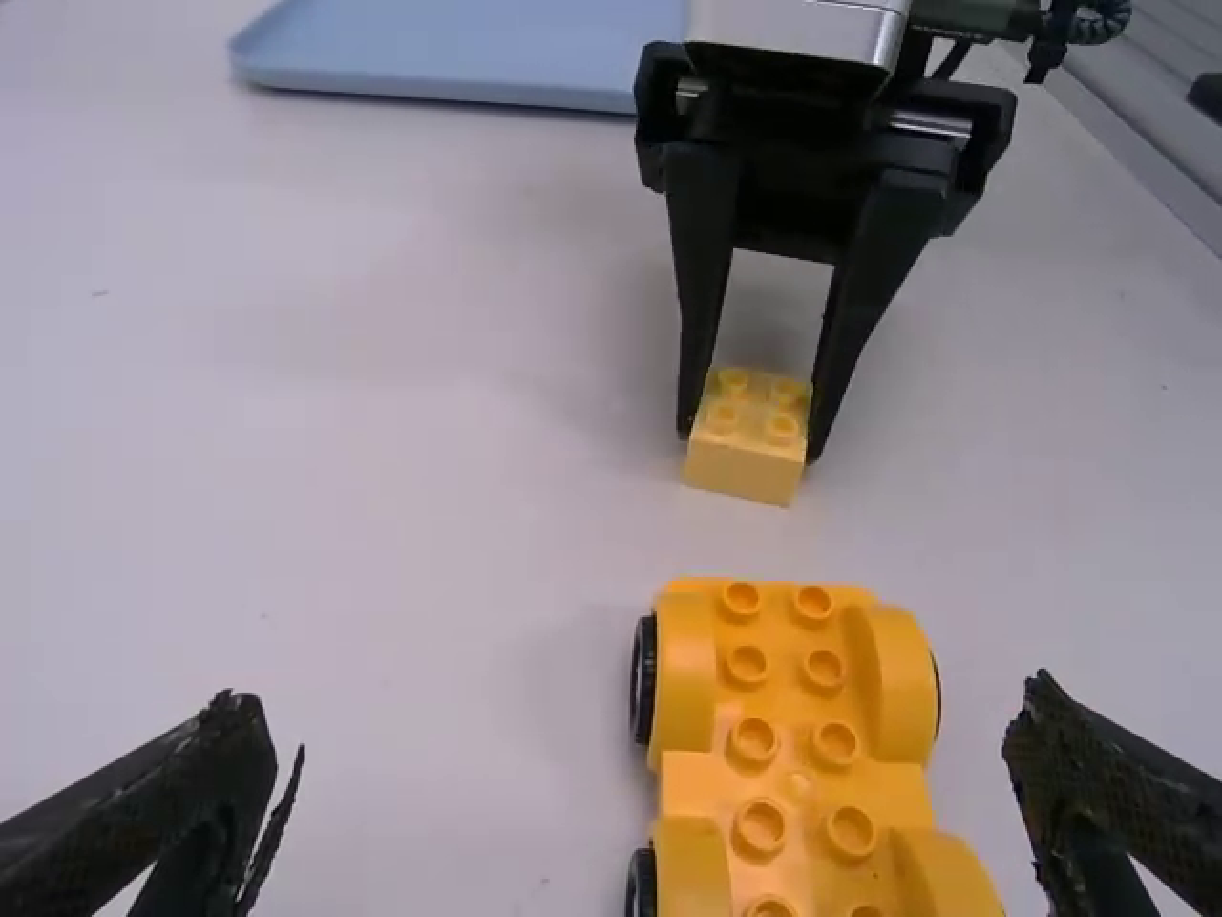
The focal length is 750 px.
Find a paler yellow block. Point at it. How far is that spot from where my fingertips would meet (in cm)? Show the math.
Where the fingertips would meet: at (631, 736), depth ≈ 9.5 cm
Paler yellow block: at (749, 430), depth ≈ 21.2 cm
Forward = object depth − fingertip depth = 21.2 − 9.5 = 11.7 cm
Right of the fingertips ≈ 3.4 cm
Down from the fingertips ≈ -4.4 cm
Straight-line distance = √(forward² + right² + down²) = √(11.7² + 3.4² + (-4.4)²) = 13.0 cm
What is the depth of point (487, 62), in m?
0.444
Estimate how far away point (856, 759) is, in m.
0.141
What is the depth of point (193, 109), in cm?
37.6
